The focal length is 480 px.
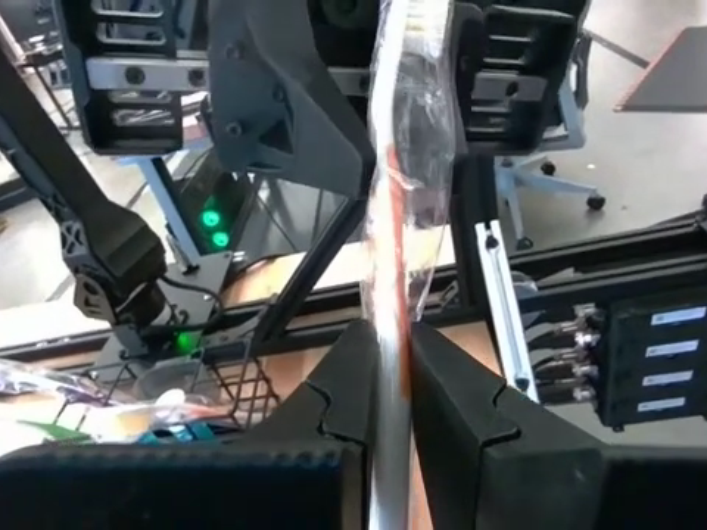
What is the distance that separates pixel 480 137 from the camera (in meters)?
0.210

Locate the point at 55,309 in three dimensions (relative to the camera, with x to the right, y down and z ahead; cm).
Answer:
(-43.2, 6.5, 67.6)

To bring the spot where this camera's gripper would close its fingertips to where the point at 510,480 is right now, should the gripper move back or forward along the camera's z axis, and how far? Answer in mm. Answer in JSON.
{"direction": "back", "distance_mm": 61}

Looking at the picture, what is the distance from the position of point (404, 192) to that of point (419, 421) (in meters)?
0.053

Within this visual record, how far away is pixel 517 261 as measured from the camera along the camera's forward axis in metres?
0.488

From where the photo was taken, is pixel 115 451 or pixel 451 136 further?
pixel 451 136

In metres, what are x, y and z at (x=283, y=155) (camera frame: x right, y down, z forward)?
(-0.023, -0.036, 0.155)

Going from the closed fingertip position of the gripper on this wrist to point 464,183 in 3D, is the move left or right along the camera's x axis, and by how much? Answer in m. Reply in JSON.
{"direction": "right", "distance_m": 0.080}

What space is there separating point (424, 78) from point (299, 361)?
38.7 centimetres

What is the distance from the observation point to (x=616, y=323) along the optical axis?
1.446 ft

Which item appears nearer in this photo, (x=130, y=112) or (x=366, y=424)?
(x=366, y=424)

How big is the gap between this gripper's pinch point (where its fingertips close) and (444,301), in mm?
362

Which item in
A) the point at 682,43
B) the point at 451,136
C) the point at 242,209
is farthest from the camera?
the point at 682,43

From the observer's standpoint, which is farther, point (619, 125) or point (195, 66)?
point (619, 125)

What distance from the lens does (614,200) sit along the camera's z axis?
202.6 cm

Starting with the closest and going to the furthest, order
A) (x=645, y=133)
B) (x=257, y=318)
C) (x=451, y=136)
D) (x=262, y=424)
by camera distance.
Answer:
(x=262, y=424), (x=451, y=136), (x=257, y=318), (x=645, y=133)

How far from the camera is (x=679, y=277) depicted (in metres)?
0.425

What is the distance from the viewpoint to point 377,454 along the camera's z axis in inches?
3.33

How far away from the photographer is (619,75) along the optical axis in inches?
122.70

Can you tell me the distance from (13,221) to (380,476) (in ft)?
14.113

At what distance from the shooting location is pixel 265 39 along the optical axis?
0.456 ft

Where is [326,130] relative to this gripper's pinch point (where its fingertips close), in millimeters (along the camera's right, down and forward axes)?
(-15, -56, 16)

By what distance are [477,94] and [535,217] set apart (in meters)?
2.005

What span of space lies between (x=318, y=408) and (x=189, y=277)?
1.857ft

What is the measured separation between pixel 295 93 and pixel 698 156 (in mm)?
2584

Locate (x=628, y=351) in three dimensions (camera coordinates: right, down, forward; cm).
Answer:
(26.4, 8.3, 46.0)

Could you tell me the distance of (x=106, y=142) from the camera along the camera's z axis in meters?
0.171
